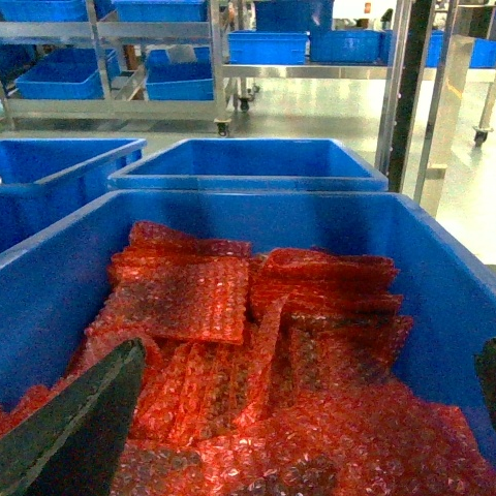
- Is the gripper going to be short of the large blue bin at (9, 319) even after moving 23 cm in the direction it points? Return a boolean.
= False
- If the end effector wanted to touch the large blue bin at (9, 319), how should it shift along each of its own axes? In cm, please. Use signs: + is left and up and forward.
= (+19.3, -11.2, +14.6)
